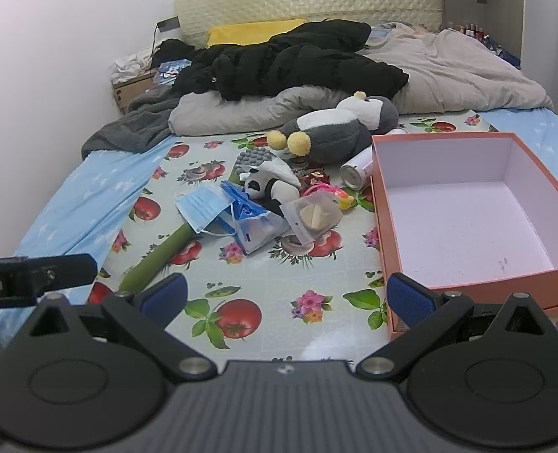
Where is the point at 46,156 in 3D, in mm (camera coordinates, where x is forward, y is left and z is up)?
(1266, 1215, 336)

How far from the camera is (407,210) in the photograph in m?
0.533

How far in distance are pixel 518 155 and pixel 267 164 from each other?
1.607 feet

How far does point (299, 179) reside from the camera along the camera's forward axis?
625 millimetres

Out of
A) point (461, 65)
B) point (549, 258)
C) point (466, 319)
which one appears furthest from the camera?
point (461, 65)

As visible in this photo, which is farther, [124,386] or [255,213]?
[255,213]

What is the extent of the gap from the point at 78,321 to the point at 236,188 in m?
0.500

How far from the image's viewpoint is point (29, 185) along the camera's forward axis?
46.13 inches

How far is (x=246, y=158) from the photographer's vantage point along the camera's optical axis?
0.680m

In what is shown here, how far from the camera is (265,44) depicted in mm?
911

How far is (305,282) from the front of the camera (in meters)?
0.470

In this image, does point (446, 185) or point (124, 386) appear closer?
point (124, 386)

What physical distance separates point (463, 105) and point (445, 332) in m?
0.933

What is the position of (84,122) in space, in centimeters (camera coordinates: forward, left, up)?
(152.0, 116.4, 59.2)

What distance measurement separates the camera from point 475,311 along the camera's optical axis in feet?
0.278

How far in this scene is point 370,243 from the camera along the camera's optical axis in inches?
19.80

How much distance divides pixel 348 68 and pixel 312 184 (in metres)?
0.368

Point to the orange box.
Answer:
(404, 244)
